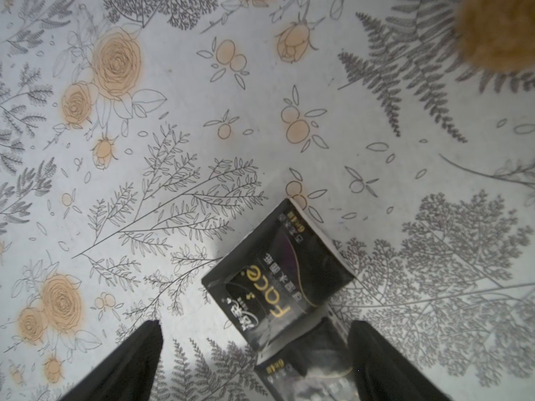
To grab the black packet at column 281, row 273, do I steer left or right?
My answer: right.
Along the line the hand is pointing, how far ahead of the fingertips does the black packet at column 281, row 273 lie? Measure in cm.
Roughly 2.1 centimetres ahead of the tips.
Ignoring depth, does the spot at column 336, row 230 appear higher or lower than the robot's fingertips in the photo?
The spot at column 336, row 230 is higher in the photo.
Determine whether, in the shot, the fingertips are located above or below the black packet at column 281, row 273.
In the shot, the fingertips are below the black packet at column 281, row 273.
